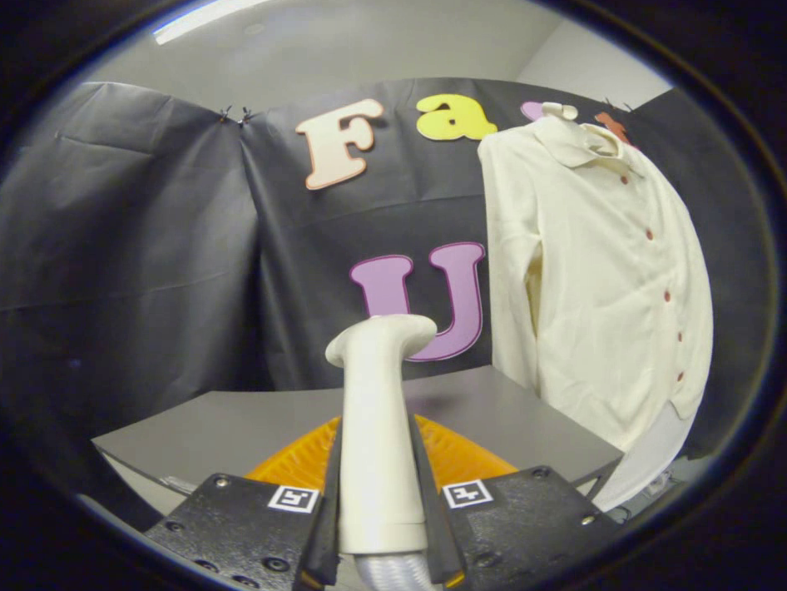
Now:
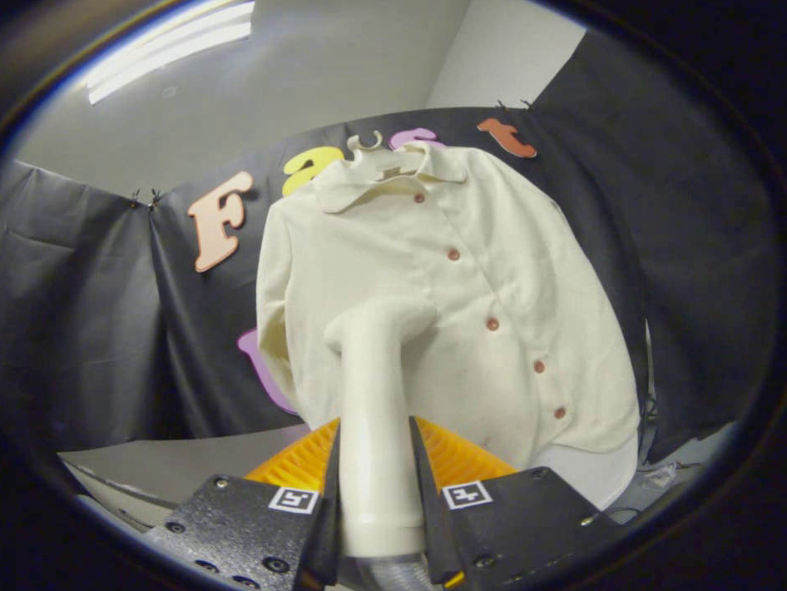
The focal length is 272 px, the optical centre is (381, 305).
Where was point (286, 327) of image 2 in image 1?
[543, 261]
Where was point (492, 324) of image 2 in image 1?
[667, 296]
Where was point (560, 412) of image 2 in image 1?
[680, 376]
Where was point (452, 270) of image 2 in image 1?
[649, 247]
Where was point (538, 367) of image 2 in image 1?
[679, 337]
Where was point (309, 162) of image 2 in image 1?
[444, 105]
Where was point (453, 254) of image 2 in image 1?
[649, 234]
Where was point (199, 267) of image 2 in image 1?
[311, 185]
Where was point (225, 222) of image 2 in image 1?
[349, 143]
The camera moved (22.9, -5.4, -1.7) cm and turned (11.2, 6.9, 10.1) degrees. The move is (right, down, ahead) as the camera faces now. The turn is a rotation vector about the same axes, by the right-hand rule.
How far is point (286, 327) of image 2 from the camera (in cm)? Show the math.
Match in image 1: (543, 261)
Lens distortion: too large to triangulate
Depth by eye ≈ 27.8 cm
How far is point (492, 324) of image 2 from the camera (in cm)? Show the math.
Match in image 1: (667, 296)
Lens distortion: too large to triangulate
Depth by eye ≈ 27.0 cm
